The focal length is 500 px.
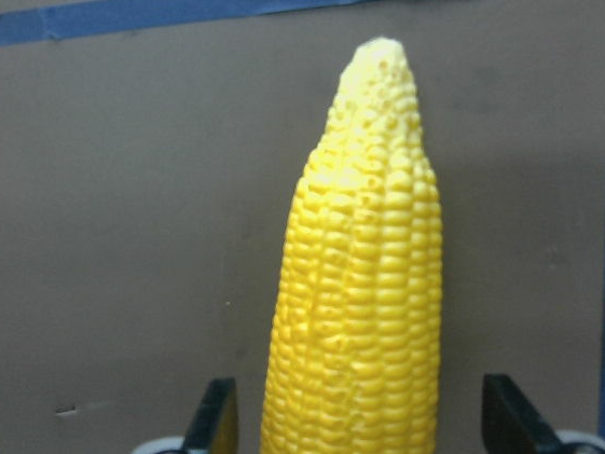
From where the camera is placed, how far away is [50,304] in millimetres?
185

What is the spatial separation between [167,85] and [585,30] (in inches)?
4.86

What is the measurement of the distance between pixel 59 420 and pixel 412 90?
7.01 inches

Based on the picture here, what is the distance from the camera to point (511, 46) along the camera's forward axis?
0.452 ft

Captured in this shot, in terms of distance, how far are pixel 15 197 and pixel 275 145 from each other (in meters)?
0.10

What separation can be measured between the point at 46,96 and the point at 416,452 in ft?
0.52

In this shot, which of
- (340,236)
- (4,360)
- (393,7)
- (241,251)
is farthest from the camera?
(4,360)

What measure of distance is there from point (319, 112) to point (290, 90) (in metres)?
0.01

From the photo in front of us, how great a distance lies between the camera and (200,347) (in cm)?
17.8

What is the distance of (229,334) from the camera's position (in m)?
0.17

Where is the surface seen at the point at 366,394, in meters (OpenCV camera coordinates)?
(0.015, 0.040, 0.121)

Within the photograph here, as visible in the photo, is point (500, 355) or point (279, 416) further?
point (500, 355)

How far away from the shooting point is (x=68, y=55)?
6.40 inches

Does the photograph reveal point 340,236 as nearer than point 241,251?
Yes

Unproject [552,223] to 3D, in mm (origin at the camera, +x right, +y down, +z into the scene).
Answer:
(75, -1, 146)

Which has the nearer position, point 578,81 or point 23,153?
point 578,81

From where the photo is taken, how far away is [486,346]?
0.521 ft

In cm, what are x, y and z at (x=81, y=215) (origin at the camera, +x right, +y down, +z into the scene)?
(-7.6, -0.4, 17.5)

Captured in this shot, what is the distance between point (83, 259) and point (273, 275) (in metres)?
0.07

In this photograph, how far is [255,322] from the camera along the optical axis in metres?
0.17

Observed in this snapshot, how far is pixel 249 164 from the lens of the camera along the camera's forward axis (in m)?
0.16

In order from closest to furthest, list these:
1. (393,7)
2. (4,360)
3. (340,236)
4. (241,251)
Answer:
(340,236)
(393,7)
(241,251)
(4,360)

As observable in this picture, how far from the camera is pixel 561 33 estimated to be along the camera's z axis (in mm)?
135
